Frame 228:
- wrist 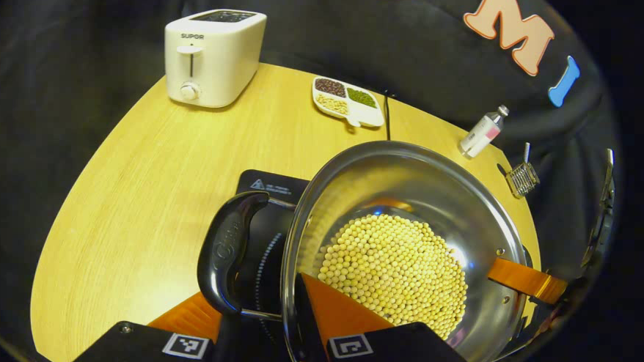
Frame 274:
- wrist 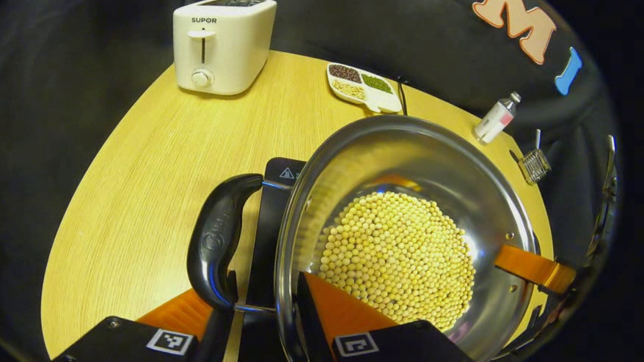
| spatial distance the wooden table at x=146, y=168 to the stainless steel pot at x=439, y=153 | 32.3 centimeters |
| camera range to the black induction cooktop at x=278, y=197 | 21.5 centimeters |
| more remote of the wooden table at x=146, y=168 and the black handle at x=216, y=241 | the wooden table |
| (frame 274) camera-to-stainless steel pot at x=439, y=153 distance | 21.4 centimeters |
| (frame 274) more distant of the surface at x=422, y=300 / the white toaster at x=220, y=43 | the white toaster at x=220, y=43 |
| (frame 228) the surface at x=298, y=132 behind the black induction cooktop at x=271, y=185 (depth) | 14.6 centimeters |
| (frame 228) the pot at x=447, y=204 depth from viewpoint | 24.3 centimeters |
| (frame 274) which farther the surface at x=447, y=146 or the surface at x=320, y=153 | the surface at x=447, y=146 |
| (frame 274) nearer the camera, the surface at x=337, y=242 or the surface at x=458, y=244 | the surface at x=337, y=242 |
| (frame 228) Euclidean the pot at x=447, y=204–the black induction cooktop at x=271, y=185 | 20.1 centimeters |
